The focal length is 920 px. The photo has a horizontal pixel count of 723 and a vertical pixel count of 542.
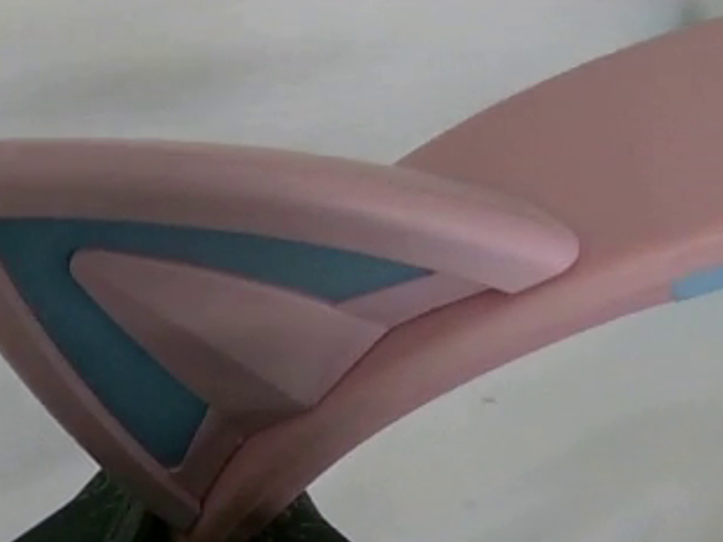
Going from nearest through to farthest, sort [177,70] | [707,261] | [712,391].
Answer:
[707,261], [177,70], [712,391]

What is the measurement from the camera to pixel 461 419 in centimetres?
56.4

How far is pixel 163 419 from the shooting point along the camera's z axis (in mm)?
96

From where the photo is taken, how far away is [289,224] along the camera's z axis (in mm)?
83

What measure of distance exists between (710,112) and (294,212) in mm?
38

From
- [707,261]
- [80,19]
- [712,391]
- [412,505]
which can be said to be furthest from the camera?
[712,391]

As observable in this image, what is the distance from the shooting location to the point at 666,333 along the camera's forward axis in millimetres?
679

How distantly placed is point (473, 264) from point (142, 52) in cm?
36.7

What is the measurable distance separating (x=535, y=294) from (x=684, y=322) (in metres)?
0.645

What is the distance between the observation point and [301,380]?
0.094 metres

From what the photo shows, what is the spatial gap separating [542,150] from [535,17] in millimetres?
508

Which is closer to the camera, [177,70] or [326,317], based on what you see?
[326,317]

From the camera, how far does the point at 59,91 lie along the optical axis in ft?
1.300

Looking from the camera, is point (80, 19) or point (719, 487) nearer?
point (80, 19)

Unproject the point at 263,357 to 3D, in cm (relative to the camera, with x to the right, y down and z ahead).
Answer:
(-1.0, 0.9, 9.2)

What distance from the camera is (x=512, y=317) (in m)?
0.085

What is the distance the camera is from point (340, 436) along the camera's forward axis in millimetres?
94

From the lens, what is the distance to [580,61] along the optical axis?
59.7cm

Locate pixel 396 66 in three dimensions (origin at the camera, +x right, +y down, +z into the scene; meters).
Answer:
(0.017, -0.109, 0.510)

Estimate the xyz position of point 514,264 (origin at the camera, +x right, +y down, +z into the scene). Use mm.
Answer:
(13, 0, 83)

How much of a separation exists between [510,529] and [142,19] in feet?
1.280

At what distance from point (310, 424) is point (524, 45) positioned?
0.504m

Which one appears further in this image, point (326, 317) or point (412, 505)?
point (412, 505)
